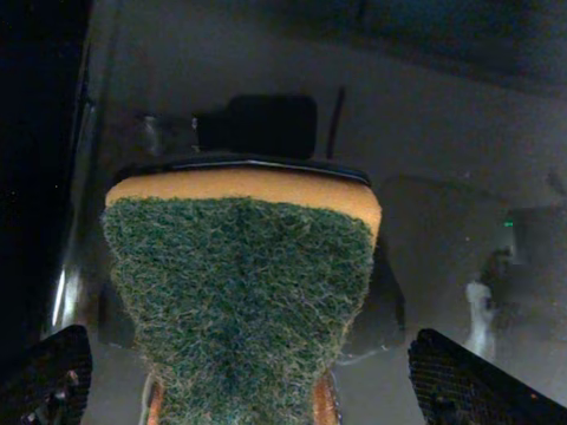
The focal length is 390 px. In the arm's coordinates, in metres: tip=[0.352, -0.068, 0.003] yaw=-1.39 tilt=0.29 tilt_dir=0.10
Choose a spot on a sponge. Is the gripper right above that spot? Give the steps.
Sponge: pixel (241, 272)
Spot straight below the gripper: (245, 349)
Error right in the image ≈ -0.002 m
Error up in the image ≈ 0.025 m
Image right, in the arm's axes = (cos(yaw), sin(yaw)) = (cos(-1.39), sin(-1.39)) = (0.180, -0.984)
Image up, in the arm's axes = (-sin(yaw), cos(yaw)) = (0.984, 0.180)
Move = error right · image right + error up · image up = -0.002 · (0.180, -0.984) + 0.025 · (0.984, 0.180) = (0.024, 0.006) m
Target = tip + move = (0.352, -0.068) + (0.024, 0.006) = (0.376, -0.062) m
Length of the move = √(0.024² + 0.006²) = 0.025 m
Lined up (within 0.02 m)? 0.025 ≥ 0.02, so no
